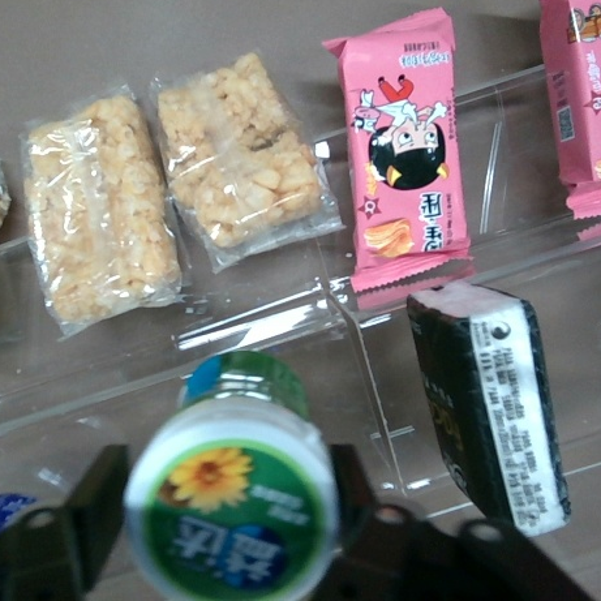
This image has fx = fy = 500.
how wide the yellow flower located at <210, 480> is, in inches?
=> 0.8 in.
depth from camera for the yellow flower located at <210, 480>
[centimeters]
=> 12.0 cm.
